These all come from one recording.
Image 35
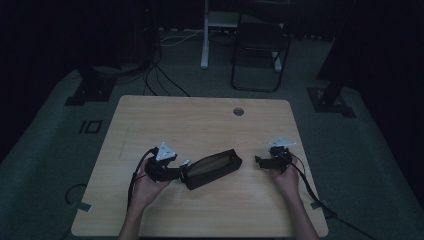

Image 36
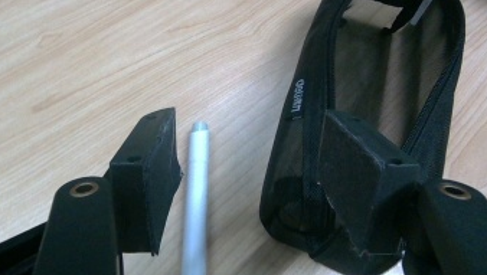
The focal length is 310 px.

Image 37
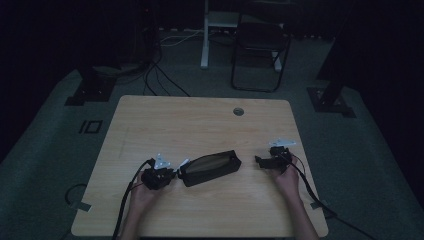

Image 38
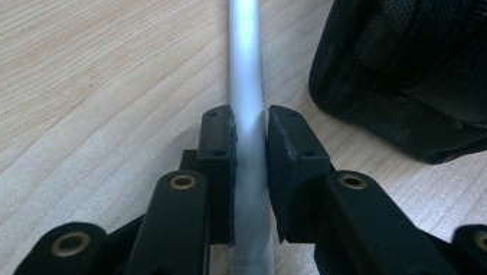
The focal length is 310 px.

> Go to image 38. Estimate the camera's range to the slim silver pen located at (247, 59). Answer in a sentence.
It's 4.0 inches away.
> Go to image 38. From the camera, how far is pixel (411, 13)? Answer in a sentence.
The depth is 2.8 inches.
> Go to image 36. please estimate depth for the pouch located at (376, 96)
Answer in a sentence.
I'd say 9.1 inches.
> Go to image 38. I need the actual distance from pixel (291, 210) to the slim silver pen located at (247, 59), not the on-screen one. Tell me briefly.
Close to 2.0 inches.
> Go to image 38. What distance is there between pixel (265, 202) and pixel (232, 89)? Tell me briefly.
Estimated: 1.4 inches.
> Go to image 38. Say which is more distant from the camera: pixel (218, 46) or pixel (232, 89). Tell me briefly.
Pixel (218, 46), by depth.
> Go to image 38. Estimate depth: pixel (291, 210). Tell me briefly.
3.1 inches or so.
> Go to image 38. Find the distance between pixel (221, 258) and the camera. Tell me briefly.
Depth: 3.4 inches.
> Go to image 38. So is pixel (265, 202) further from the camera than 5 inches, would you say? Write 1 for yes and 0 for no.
0
